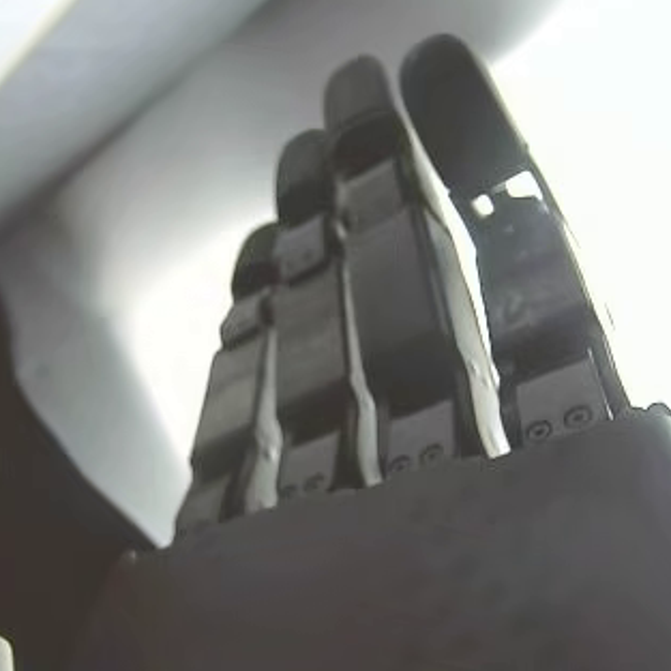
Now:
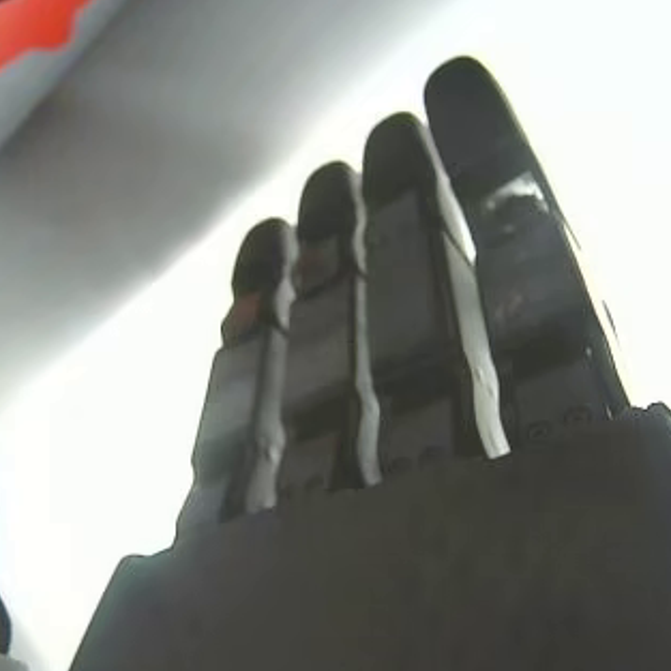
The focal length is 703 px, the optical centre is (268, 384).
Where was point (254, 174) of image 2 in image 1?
[501, 42]
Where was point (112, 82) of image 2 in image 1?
out of view
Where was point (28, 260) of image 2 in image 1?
[259, 120]
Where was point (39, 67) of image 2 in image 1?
out of view
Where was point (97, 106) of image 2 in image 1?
out of view
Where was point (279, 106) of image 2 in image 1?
out of view
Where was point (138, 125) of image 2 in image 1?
out of view
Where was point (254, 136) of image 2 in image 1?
[509, 3]
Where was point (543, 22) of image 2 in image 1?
out of view
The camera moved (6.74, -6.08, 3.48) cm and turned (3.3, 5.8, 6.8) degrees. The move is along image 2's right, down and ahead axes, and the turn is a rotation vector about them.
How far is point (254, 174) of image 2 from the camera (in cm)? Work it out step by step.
Same point in image 1: (501, 42)
Lens distortion: small
Corrected for the turn = (501, 42) rotated by (-3.3, -5.8, -6.8) degrees = (382, 79)
Parallax in x = 382 − 254 = 128 px
Pixels from centre = 382 − 268 = 114 px
Depth = (focal length × move right − pixels from centre × move ahead) ÷ parallax = (703 × 6.74 − 114 × 3.48) ÷ 128 = (4738.22 − 396.72) ÷ 128 = 4341.5 ÷ 128 = 33.9 cm
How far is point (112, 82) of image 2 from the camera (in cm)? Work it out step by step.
Same point in image 1: out of view, so can't triangulate
Estimated depth ≈ 34.3 cm
